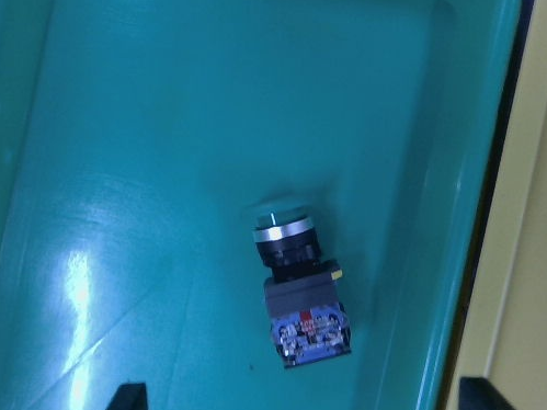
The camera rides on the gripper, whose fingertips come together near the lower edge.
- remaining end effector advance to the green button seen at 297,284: 0.07 metres
